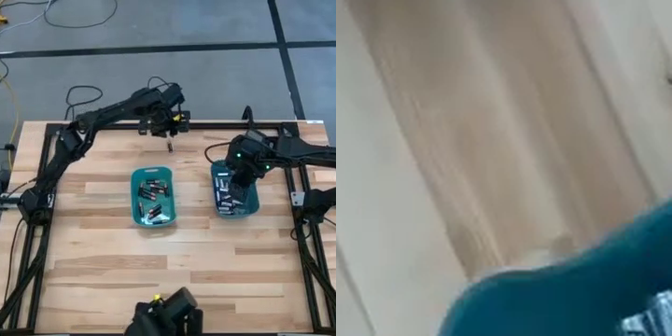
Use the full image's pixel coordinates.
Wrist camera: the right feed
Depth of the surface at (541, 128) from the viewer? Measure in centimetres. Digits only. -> 26
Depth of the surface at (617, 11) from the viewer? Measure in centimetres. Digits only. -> 25
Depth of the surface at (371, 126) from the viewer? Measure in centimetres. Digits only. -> 29
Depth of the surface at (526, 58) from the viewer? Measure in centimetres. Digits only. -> 27
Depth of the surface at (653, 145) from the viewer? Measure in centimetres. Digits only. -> 24
